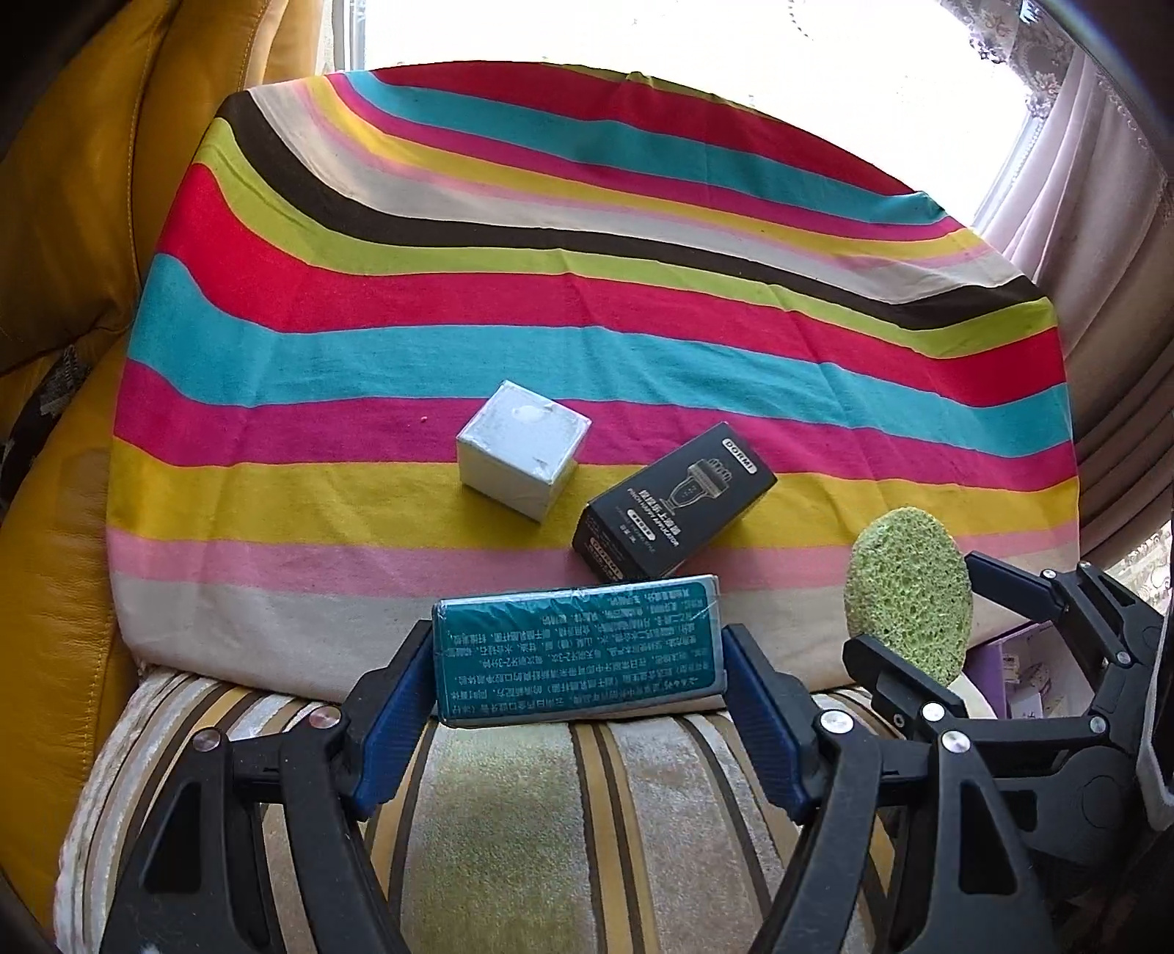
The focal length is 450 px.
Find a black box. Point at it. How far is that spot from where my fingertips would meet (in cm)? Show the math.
Where the fingertips would meet: pixel (578, 626), depth ≈ 13.1 cm
Black box: pixel (642, 528), depth ≈ 16.6 cm
Forward = object depth - fingertip depth = 16.6 - 13.1 = 3.5 cm
Right of the fingertips ≈ 2.4 cm
Down from the fingertips ≈ -2.7 cm
Distance = √(forward² + right² + down²) = √(3.5² + 2.4² + (-2.7)²) = 5.0 cm
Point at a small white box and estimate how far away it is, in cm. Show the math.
Location: (515, 452)
Edge pixels: (468, 422), (570, 473)
Apparent size = √((570 - 468)² + (473 - 422)²) = 114 px
Physical size ≈ 4.8 cm
Depth = focal length × physical size / apparent size = 450 × 4.8 / 114 = 18.9 cm
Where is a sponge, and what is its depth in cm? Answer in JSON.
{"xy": [907, 588], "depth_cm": 13.7}
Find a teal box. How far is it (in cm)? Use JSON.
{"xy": [560, 654], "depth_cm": 9.9}
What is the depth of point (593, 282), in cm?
30.7
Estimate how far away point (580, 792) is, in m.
0.124
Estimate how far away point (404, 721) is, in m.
0.083
